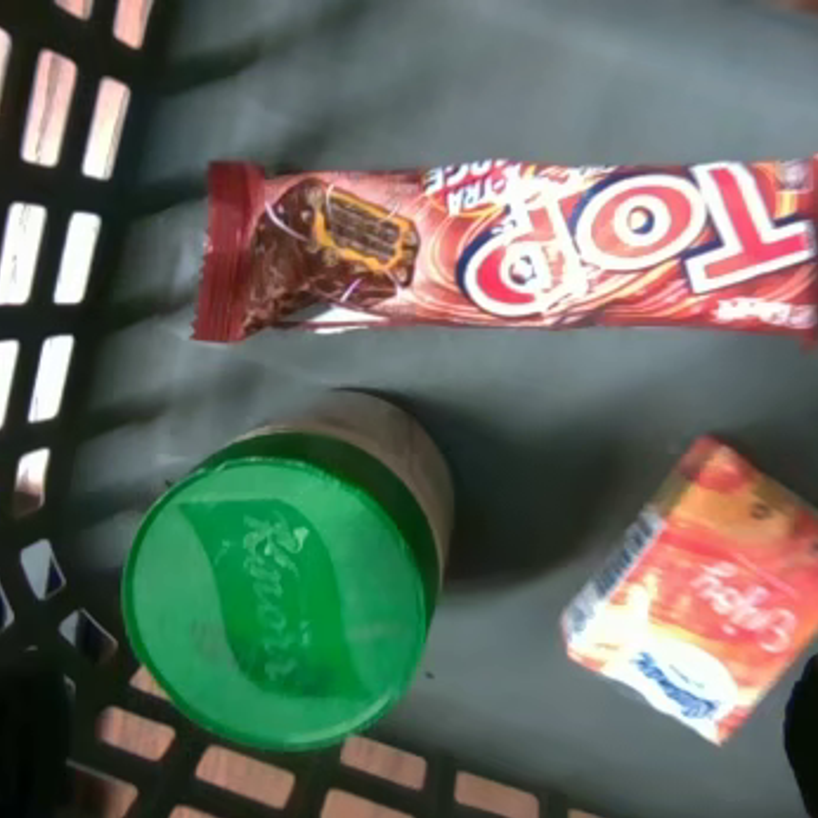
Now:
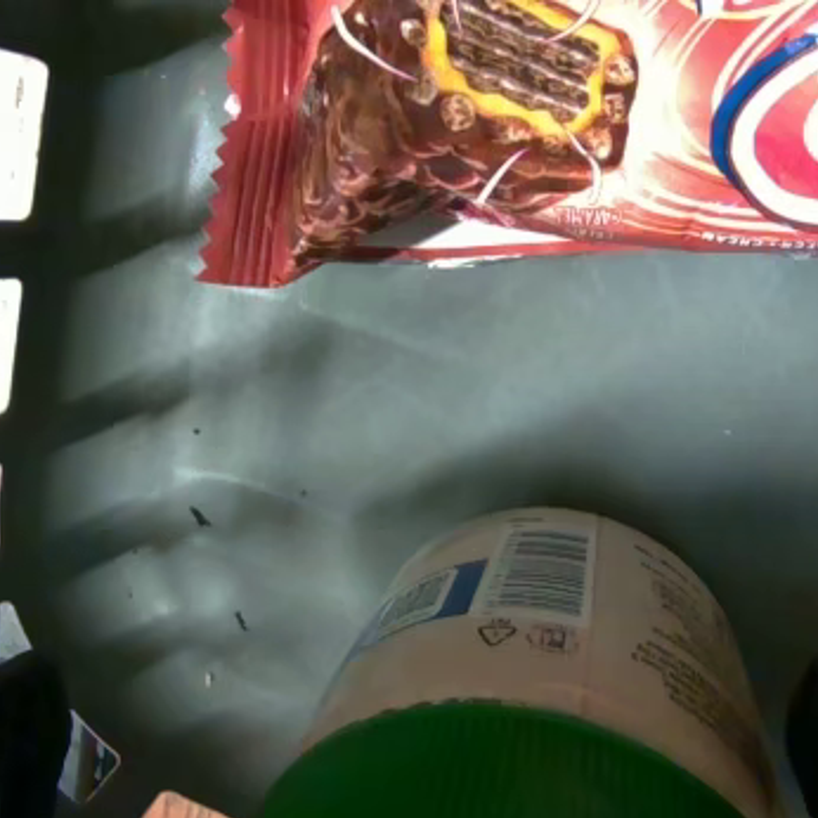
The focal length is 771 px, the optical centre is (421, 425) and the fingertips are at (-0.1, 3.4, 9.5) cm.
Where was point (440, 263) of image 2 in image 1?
[323, 330]
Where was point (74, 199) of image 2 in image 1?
[106, 291]
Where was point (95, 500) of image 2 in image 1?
[103, 476]
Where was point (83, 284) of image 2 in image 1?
[107, 339]
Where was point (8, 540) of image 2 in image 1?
[51, 496]
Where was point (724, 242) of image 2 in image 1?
[463, 323]
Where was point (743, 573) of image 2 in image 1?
[493, 489]
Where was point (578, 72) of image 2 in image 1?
[389, 239]
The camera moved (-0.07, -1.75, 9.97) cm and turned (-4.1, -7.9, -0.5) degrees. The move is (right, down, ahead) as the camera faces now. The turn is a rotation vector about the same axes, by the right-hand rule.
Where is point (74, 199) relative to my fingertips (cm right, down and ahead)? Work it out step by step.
Same point in image 1: (106, 291)
Lens distortion: small
With the camera's turn undone = (106, 291) rotated by (4.1, 7.9, 0.5) degrees = (222, 238)
Disparity in x = 222 - 74 = 148 px
Pixels from centre = 222 - 421 = -199 px
Depth = (focal length · move right - pixels from centre · move ahead) / disparity = (771 · (-0.07) - (-199) · 9.97) / 148 = (-53.97 - (-1984.03)) / 148 = 1930.06 / 148 = 13.0 cm
Right of the camera = (x - centre x) · depth / focal length = (74 - 421) · 13.0 / 771 = -5.9 cm
Down from the camera = (y - centre y) · depth / focal length = (199 - 425) · 13.0 / 771 = -3.8 cm
From the fingertips = (right, down, depth) - fingertips = (-5.9, -3.8, 13.0) - (-0.1, 3.4, 9.5) = (-5.8, -7.2, 3.5) cm
Between the fingers? no
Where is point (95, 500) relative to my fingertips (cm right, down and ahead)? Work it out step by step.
Same point in image 1: (103, 476)
Lens distortion: small
With the camera's turn undone = (103, 476) rotated by (4.1, 7.9, 0.5) degrees = (222, 417)
Disparity in x = 222 - 95 = 127 px
Pixels from centre = 222 - 421 = -199 px
Depth = (focal length · move right - pixels from centre · move ahead) / disparity = (771 · (-0.07) - (-199) · 9.97) / 127 = (-53.97 - (-1984.03)) / 127 = 1930.06 / 127 = 15.2 cm
Right of the camera = (x - centre x) · depth / focal length = (95 - 421) · 15.2 / 771 = -6.4 cm
Down from the camera = (y - centre y) · depth / focal length = (500 - 425) · 15.2 / 771 = 1.5 cm
From the fingertips = (right, down, depth) - fingertips = (-6.4, 1.5, 15.2) - (-0.1, 3.4, 9.5) = (-6.3, -1.9, 5.7) cm
Between the fingers? no
